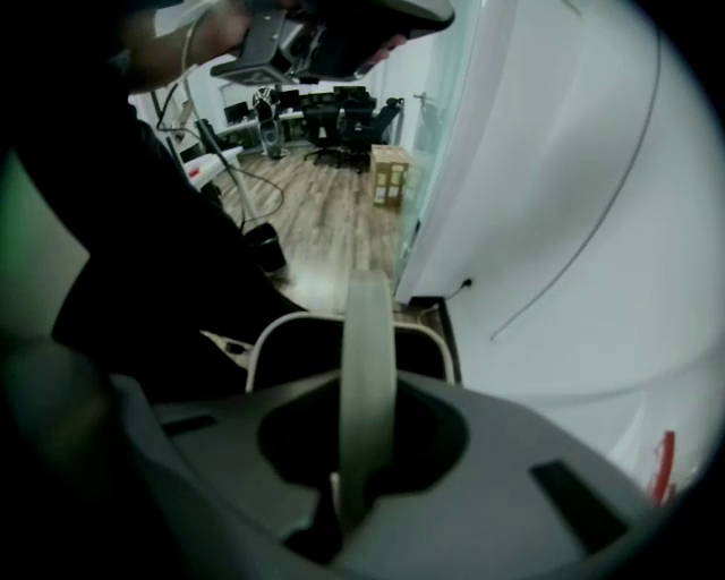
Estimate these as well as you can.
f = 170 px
estimated depth of pixel [261, 146] - 3.0 m.
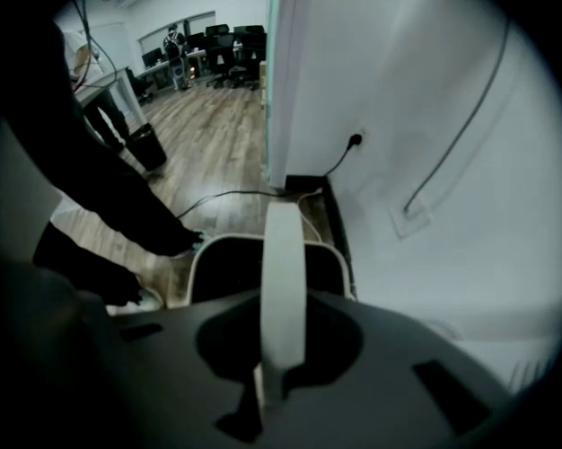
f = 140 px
estimated depth of the wall socket at pixel [356, 138] - 0.4 m.
